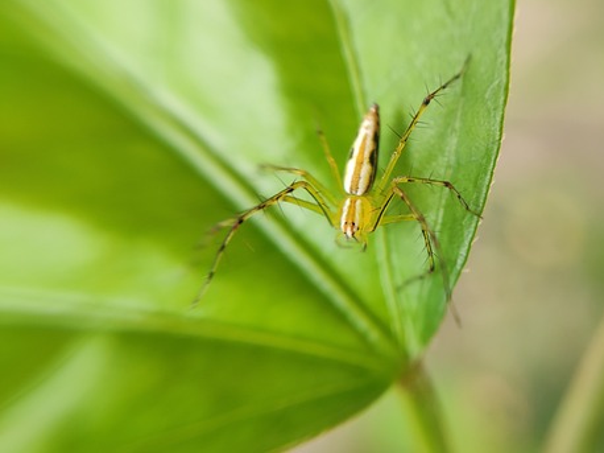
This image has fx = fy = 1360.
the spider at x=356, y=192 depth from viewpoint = 4.0 inches
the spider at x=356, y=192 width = 0.7 inches
